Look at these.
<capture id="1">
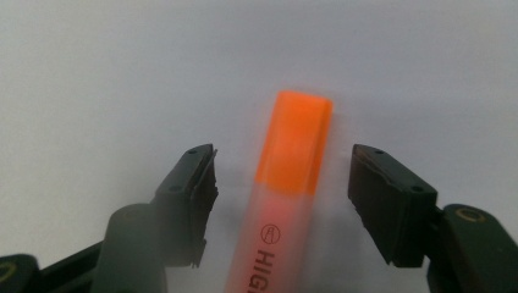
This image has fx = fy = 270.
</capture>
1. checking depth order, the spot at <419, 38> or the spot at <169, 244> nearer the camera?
the spot at <169, 244>
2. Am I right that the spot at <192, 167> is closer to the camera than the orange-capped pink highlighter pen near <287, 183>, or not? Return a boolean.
true
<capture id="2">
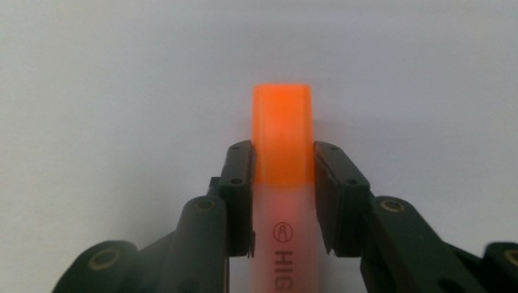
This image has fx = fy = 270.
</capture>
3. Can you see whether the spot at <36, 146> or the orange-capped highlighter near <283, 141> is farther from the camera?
the spot at <36, 146>
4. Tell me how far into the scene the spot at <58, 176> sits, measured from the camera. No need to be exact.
around 129 mm
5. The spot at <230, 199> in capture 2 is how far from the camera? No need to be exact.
around 70 mm
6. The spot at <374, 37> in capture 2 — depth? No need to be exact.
around 140 mm
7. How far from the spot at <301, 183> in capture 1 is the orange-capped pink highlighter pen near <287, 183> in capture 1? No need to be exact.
around 5 mm
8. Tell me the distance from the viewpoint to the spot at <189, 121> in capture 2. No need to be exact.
around 133 mm
